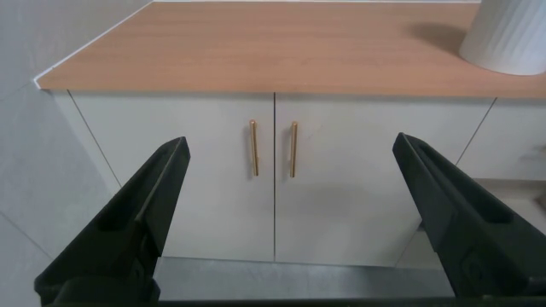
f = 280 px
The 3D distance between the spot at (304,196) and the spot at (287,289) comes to 16.8 inches.
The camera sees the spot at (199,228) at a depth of 31.1 inches.
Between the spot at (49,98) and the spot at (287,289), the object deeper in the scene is the spot at (287,289).
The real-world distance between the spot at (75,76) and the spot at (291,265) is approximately 32.4 inches.
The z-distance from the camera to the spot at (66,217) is 22.2 inches.
